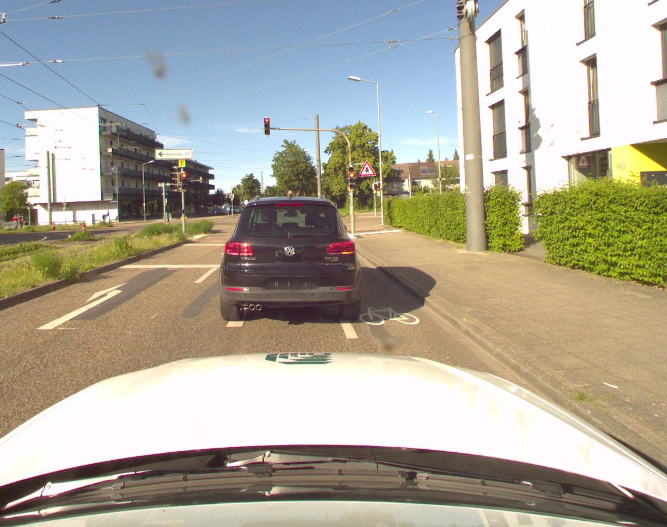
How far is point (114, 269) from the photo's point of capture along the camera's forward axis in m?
9.32

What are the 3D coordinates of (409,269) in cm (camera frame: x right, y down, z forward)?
(157, 7, 893)

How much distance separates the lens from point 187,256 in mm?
11902

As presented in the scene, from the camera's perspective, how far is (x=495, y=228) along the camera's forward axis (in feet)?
36.4

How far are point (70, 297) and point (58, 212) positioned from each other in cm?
6041

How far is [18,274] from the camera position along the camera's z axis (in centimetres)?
753

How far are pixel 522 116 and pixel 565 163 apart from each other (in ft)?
9.91

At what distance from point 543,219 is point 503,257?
1331 millimetres

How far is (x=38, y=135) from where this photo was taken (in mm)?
50867

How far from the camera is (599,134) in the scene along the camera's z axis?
11765 millimetres

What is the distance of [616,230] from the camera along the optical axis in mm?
7082

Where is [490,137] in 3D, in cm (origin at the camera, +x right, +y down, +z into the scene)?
(677, -550, 1778)

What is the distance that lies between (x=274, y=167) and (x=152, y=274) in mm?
61859

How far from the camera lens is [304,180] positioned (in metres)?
66.3

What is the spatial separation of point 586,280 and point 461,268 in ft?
7.06

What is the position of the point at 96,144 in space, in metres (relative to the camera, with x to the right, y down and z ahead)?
(-33.59, -16.27, 51.64)

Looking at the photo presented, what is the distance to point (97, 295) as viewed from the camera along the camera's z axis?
6.65 meters

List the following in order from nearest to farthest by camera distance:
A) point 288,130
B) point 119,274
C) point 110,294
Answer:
point 110,294 < point 119,274 < point 288,130

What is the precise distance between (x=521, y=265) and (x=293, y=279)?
18.8 feet

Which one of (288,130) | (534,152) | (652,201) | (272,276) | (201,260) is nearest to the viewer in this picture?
(272,276)

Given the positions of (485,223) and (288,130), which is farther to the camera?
(288,130)

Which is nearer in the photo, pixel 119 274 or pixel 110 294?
pixel 110 294

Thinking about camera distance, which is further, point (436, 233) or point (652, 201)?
point (436, 233)
